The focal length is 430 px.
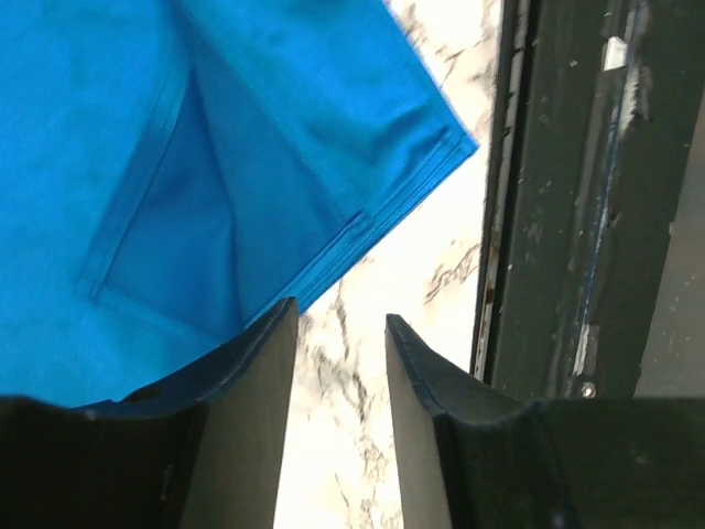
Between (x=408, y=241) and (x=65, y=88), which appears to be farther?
(x=408, y=241)

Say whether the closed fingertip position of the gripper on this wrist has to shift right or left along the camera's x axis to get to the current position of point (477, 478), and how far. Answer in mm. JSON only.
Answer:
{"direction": "right", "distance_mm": 21}

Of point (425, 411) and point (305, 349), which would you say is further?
point (305, 349)

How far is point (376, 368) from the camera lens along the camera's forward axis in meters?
0.23

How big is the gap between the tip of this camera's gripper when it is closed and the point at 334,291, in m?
0.06

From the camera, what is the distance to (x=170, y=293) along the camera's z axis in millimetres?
183

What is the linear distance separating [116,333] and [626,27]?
0.961 feet

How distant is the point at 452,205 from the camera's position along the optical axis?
0.721ft

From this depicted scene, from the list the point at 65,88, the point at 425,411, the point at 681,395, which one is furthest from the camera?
the point at 681,395

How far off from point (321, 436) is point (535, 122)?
0.20m

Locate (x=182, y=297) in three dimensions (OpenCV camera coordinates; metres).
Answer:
(-0.074, 0.012, 0.185)

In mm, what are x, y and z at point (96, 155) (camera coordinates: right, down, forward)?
(-97, -43, 160)

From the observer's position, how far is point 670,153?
258 millimetres

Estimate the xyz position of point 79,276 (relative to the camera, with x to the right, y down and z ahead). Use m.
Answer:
(-0.109, 0.003, 0.169)

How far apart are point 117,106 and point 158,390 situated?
125 mm

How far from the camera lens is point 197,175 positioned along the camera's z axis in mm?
174

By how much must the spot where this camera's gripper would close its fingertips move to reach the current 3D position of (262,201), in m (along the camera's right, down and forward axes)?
(-0.033, -0.048, 0.036)

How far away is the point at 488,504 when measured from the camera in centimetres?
4.8

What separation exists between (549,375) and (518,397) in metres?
0.03

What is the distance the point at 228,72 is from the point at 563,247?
0.660 ft

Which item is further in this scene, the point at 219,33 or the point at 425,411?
the point at 219,33

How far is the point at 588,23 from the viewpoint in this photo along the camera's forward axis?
0.721 ft

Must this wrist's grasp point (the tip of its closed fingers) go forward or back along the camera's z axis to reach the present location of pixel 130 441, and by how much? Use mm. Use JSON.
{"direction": "back", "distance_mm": 104}

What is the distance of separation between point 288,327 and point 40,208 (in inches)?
4.07

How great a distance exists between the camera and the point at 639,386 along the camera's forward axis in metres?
0.31

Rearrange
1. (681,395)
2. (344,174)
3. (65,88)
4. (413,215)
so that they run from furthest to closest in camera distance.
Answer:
1. (681,395)
2. (413,215)
3. (344,174)
4. (65,88)

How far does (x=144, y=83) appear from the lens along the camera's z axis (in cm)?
15.9
